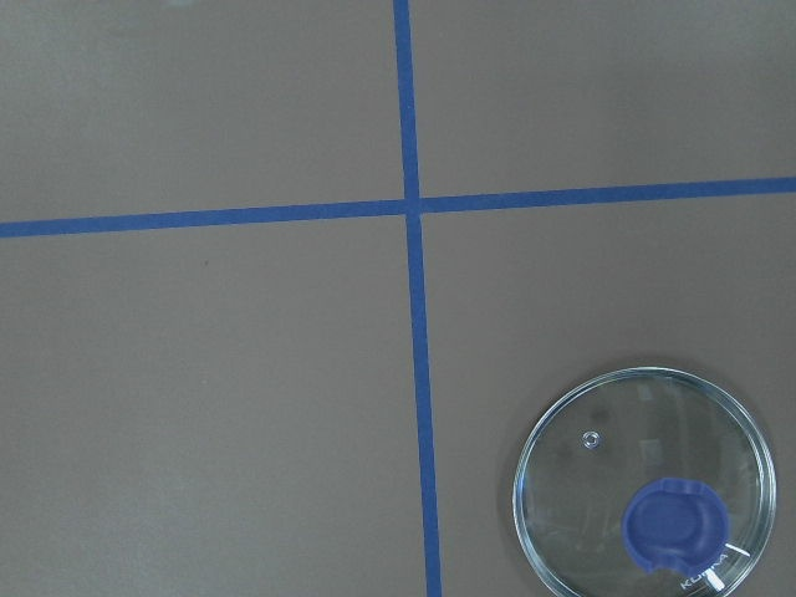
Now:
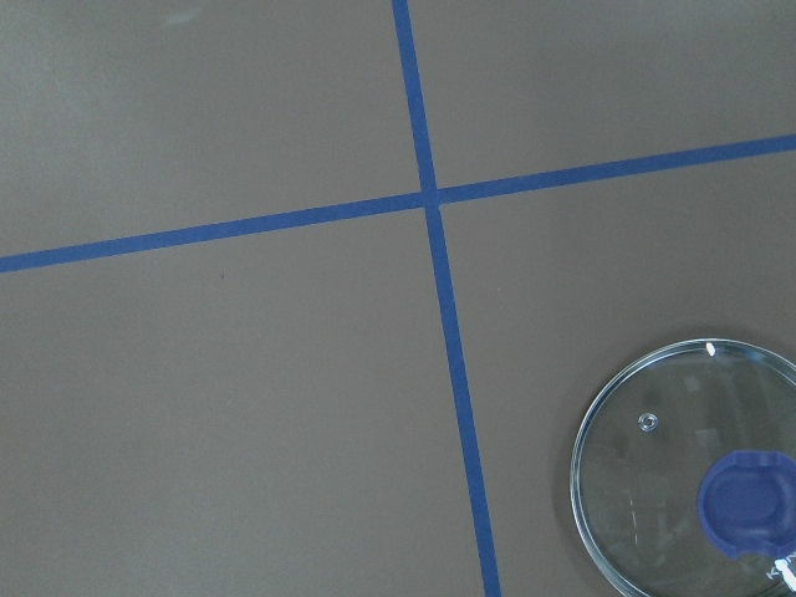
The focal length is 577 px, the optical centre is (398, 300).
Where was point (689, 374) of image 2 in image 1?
[636, 398]
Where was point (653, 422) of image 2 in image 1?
[595, 440]
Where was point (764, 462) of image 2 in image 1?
[688, 490]
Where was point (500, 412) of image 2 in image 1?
[457, 415]
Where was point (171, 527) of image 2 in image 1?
[141, 491]
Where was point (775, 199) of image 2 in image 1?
[740, 241]
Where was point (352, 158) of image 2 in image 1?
[341, 160]
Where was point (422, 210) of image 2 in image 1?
[403, 217]
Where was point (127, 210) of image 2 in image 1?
[118, 189]
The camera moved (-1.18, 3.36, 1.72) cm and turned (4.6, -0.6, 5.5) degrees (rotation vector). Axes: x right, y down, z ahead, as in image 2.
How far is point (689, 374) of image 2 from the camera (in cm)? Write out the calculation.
Match in image 1: (636, 398)
Lens distortion: small
Corrected for the turn = (636, 398) rotated by (-4.6, 0.6, -5.5) degrees = (658, 423)
Parallax in y = 423 - 374 = 49 px
Pixels from centre = 423 - 300 = 123 px
Depth = (focal length * move down - pixels from centre * move ahead) / parallax = (577 * 3.36 - 123 * 1.72) / 49 = (1938.72 - 211.56) / 49 = 1727.16 / 49 = 35.2 cm
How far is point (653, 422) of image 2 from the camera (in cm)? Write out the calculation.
Match in image 1: (595, 440)
Lens distortion: small
Corrected for the turn = (595, 440) rotated by (-4.6, 0.6, -5.5) degrees = (621, 470)
Parallax in y = 470 - 422 = 48 px
Pixels from centre = 470 - 300 = 170 px
Depth = (focal length * move down - pixels from centre * move ahead) / parallax = (577 * 3.36 - 170 * 1.72) / 48 = (1938.72 - 292.4) / 48 = 1646.32 / 48 = 34.3 cm
